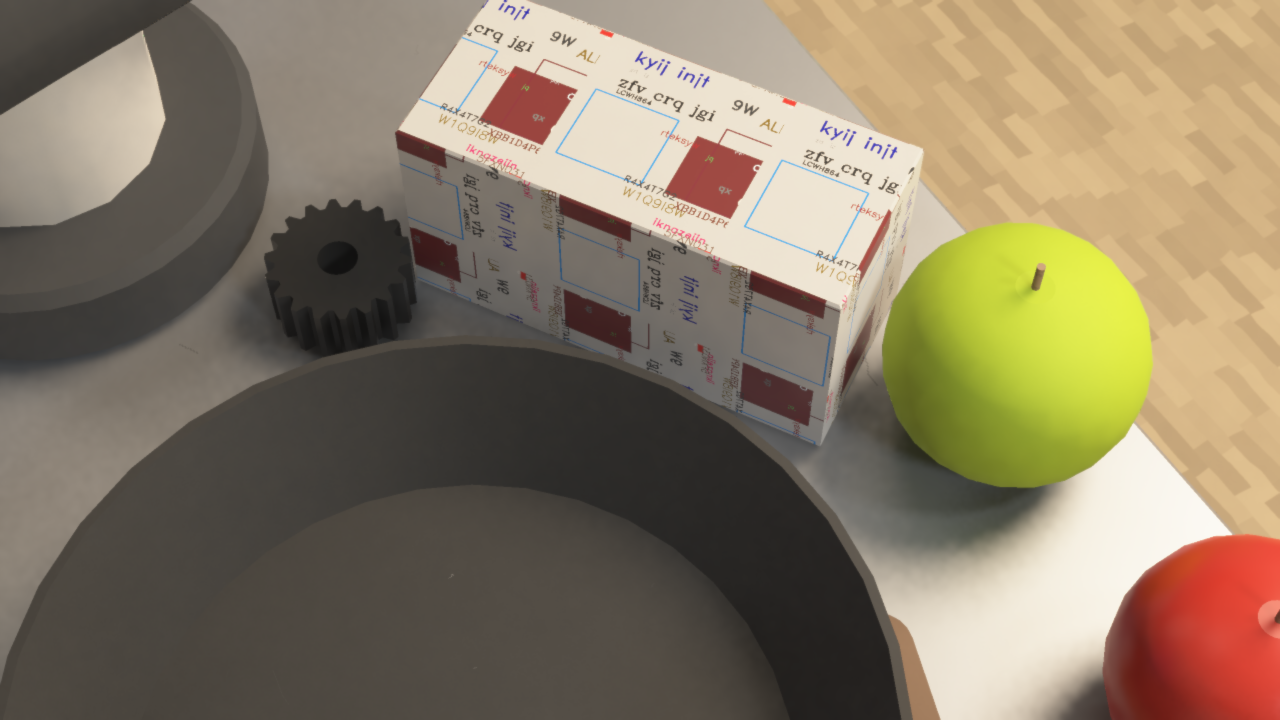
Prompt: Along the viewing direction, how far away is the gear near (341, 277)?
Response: 25.7 inches

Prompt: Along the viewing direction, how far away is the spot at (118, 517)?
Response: 23.1 inches

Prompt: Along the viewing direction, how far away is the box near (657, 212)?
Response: 23.5 inches

